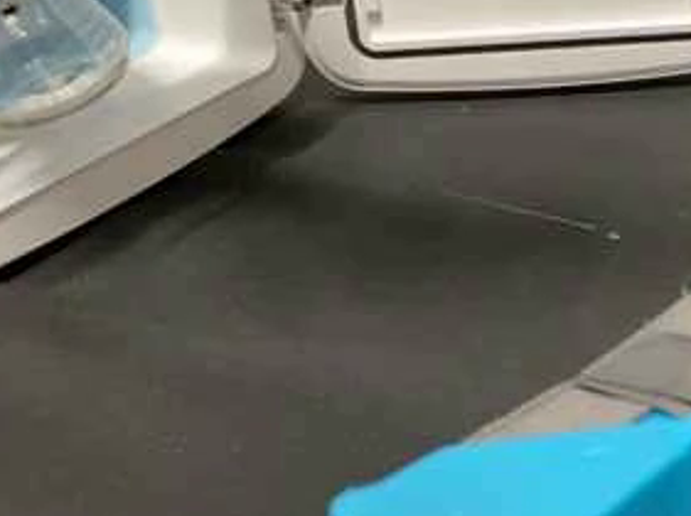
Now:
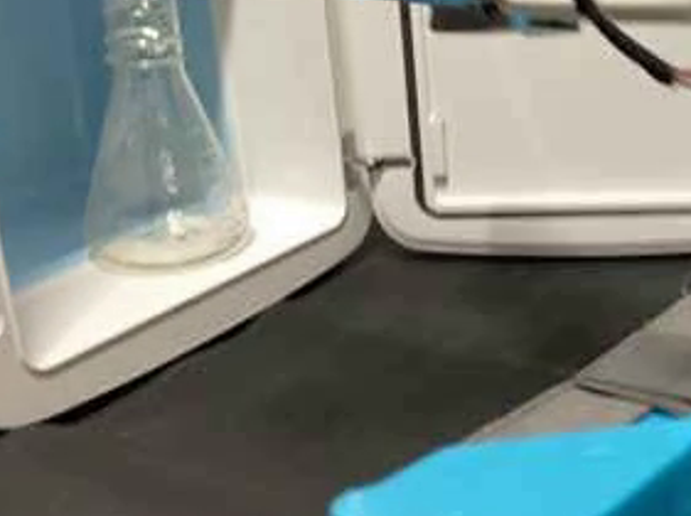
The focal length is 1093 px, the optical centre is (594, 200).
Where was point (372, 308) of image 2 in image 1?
[311, 153]
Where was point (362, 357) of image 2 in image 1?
[304, 202]
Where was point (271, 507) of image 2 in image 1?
[219, 355]
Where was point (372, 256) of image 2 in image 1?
[304, 98]
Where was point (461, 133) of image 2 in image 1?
out of view
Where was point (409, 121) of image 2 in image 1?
out of view
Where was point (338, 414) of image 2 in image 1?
[282, 260]
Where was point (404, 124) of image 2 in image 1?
out of view
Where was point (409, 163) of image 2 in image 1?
out of view
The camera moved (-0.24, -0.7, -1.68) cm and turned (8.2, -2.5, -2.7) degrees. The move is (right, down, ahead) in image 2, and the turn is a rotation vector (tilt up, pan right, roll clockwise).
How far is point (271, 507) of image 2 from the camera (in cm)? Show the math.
In image 1: (219, 355)
Lens distortion: small
Without the rotation = (219, 355) rotated by (-8.2, 2.5, 2.7) degrees = (251, 498)
Shift in x = 251 − 271 = -20 px
Pixels from centre = 251 − 594 = -343 px
Depth = (focal length × move right − pixels from centre × move ahead) / shift = (1093 × (-0.24) − (-343) × (-1.68)) / (-20) = (-262.32 − 576.24) / (-20) = -838.56 / (-20) = 41.9 cm
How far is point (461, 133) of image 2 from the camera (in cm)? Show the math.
In image 1: out of view, so can't triangulate
Depth by eye ≈ 63.8 cm
